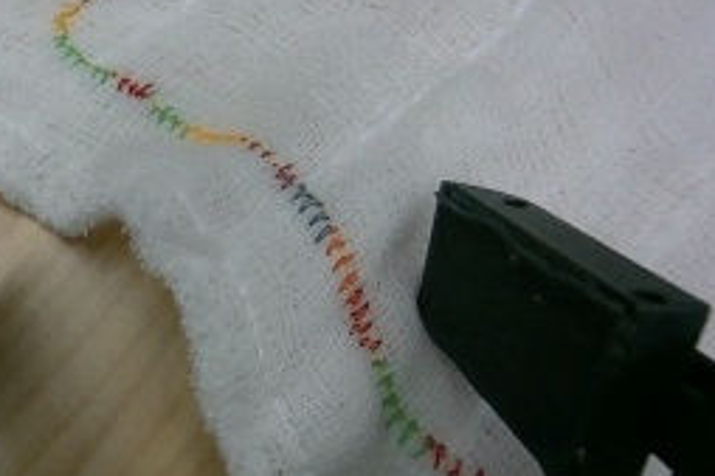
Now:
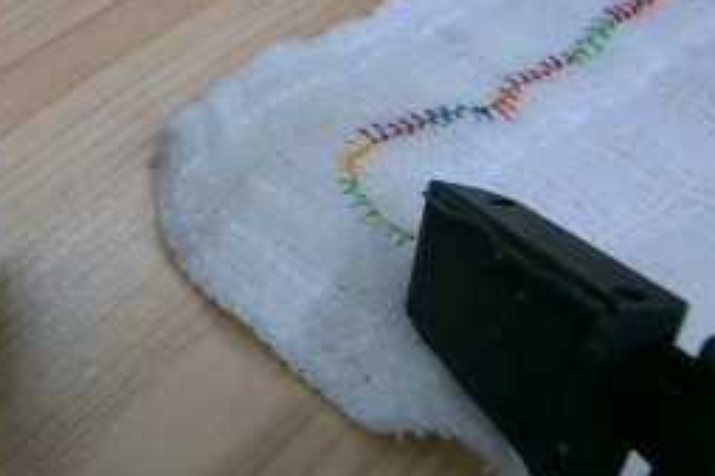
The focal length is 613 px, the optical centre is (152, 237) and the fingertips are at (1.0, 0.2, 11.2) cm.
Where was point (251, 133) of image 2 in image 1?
out of view
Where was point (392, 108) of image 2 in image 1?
out of view
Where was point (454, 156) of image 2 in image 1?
[154, 0]
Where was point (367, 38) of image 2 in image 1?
out of view
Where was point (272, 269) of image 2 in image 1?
out of view
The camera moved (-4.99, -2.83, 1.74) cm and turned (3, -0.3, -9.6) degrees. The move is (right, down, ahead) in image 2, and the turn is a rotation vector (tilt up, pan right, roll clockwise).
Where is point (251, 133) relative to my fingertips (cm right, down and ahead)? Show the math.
Match in image 1: out of view, so can't triangulate
Estimated depth ~ 11.9 cm
Right of the camera = (x - centre x) * depth / focal length = (251 - 152) * 11.9 / 613 = 1.9 cm
Down from the camera = (y - centre y) * depth / focal length = (133 - 237) * 11.9 / 613 = -2.0 cm
From the fingertips = (right, down, depth) - fingertips = (1.9, -2.0, 11.9) - (1.0, 0.2, 11.2) = (0.9, -2.2, 0.7) cm
Between the fingers? no
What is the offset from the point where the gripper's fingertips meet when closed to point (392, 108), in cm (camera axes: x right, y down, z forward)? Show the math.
Match in image 1: out of view, so can't triangulate
Estimated depth ~ 12.3 cm
Right of the camera = (x - centre x) * depth / focal length = (392 - 152) * 12.3 / 613 = 4.8 cm
Down from the camera = (y - centre y) * depth / focal length = (108 - 237) * 12.3 / 613 = -2.6 cm
From the fingertips = (right, down, depth) - fingertips = (4.8, -2.6, 12.3) - (1.0, 0.2, 11.2) = (3.8, -2.8, 1.1) cm
Between the fingers? no
